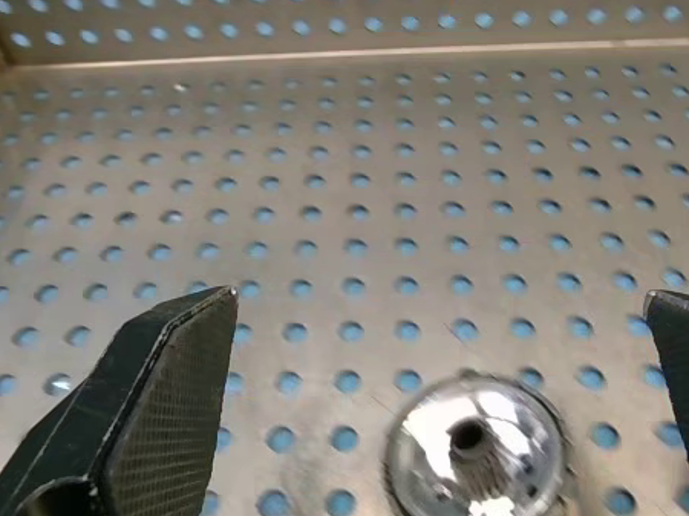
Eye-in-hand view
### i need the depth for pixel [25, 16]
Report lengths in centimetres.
Its depth is about 25.7 cm.

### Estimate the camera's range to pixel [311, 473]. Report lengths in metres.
It's 0.143 m away.

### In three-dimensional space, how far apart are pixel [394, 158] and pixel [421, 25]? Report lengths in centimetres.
My estimate is 7.7 cm.

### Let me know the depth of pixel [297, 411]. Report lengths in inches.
Depth: 6.1 in.

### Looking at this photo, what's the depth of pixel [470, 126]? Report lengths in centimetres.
It's 22.3 cm away.

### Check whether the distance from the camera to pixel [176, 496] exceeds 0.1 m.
Nope

